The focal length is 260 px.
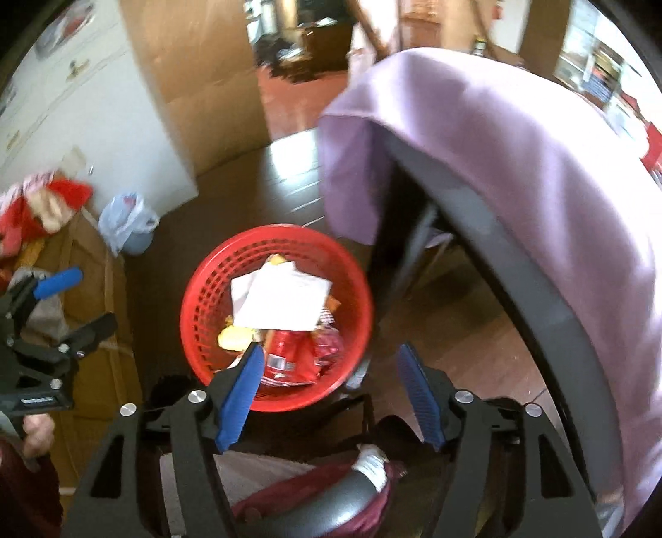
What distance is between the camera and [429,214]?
1.024ft

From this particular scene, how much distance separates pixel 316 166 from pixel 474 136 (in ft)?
3.91

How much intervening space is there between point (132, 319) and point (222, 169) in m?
0.91

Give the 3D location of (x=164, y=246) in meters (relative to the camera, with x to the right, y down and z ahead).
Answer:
(-0.778, -0.165, 0.986)

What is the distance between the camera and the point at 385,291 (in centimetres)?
55.1

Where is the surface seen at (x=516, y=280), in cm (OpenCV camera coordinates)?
(14.2, -0.1, 15.9)

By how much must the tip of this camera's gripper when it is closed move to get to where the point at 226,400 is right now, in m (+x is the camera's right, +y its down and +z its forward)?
(-0.038, 0.004, -0.054)

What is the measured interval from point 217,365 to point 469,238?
0.29m

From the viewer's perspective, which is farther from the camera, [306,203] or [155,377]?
[306,203]

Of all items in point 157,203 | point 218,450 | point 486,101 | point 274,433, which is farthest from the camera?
point 157,203

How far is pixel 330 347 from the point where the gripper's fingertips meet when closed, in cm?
15.1

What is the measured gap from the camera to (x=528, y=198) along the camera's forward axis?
114mm

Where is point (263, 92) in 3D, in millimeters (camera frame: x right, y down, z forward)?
(-727, -1975, 2047)

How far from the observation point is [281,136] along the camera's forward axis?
1.58 m

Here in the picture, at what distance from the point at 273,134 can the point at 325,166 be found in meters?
1.67

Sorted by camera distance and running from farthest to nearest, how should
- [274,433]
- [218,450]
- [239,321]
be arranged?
1. [274,433]
2. [239,321]
3. [218,450]

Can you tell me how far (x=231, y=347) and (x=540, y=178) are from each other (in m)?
0.31

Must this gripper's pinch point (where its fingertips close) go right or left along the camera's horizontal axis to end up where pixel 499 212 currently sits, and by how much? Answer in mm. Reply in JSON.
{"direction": "right", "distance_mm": 111}

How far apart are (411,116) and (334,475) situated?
1.038 ft

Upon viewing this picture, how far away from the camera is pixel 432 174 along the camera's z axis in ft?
0.67

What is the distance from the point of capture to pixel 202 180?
3.901ft

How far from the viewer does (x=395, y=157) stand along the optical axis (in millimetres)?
241

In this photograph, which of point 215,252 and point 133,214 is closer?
point 215,252

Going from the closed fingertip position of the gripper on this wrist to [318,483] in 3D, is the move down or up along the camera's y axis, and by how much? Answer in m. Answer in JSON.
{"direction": "down", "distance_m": 0.153}

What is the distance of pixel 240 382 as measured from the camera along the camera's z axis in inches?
3.47

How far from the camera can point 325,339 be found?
0.28 meters

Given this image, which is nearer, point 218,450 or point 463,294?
point 218,450
